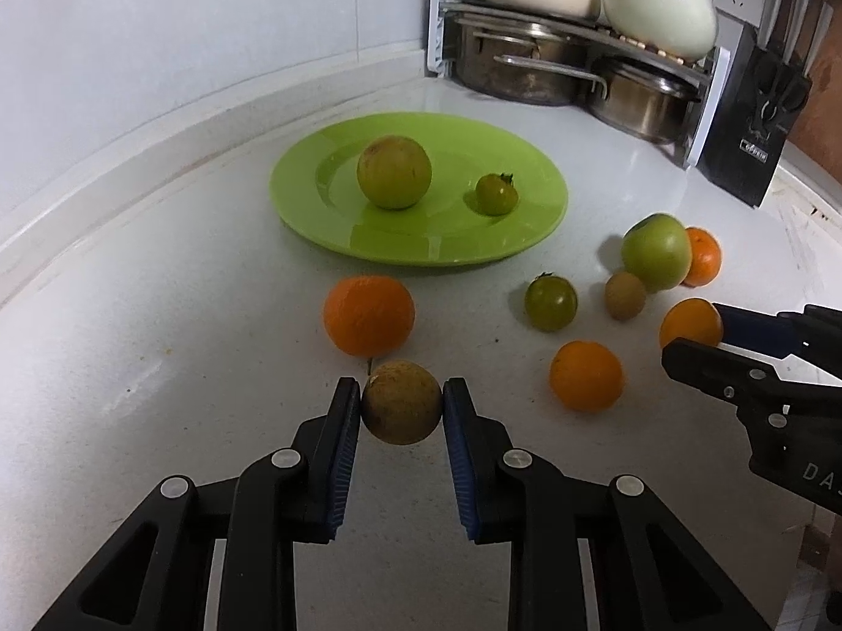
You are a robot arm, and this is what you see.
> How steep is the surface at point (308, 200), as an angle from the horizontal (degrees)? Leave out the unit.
16
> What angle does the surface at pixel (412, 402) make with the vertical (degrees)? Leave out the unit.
74
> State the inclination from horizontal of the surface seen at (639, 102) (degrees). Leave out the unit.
86
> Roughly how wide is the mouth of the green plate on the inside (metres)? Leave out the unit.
0.20
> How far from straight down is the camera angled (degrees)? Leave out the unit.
39
